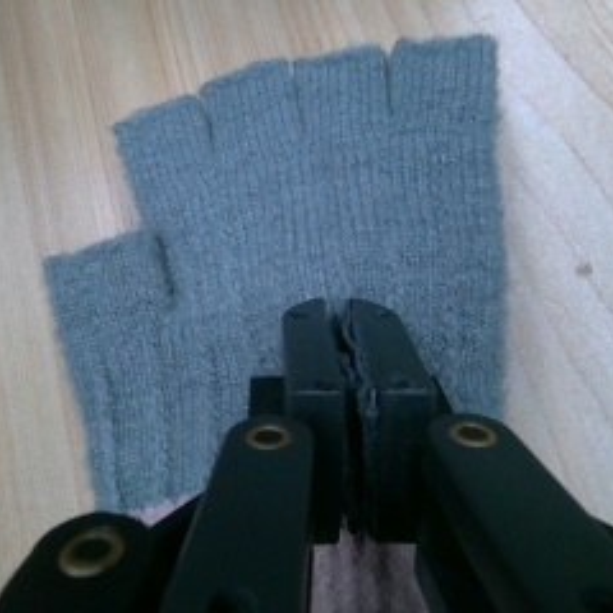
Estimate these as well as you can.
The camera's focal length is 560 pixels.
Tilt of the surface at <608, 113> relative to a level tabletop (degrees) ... 0 deg
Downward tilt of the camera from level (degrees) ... 80 deg
